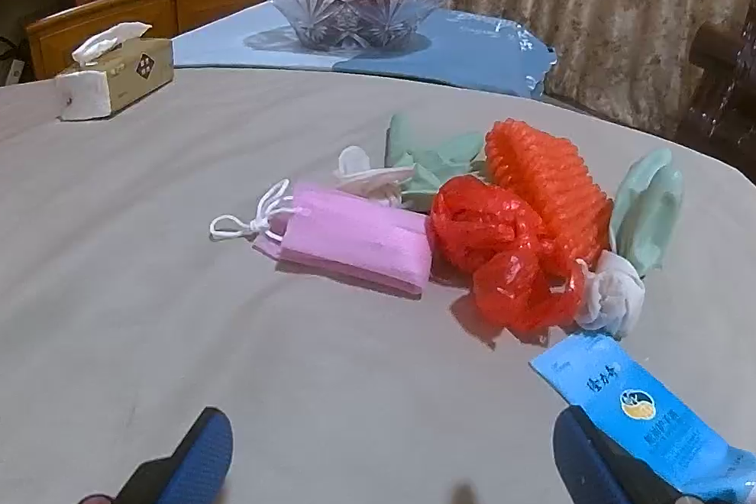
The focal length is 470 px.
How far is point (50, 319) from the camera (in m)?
0.19
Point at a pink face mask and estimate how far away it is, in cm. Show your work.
Pixel: (333, 231)
Opposite edges: (256, 212), (430, 257)
Size in pixels = sqrt((430 - 256)^2 + (257 - 212)^2) = 180 px
Actual size ≈ 9.2 cm
Depth = focal length * actual size / size in pixels = 470 * 9.2 / 180 = 24.0 cm
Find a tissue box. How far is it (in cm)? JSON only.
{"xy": [95, 90], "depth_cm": 36.4}
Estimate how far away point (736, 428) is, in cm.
17.3
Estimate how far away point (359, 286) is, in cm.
22.7
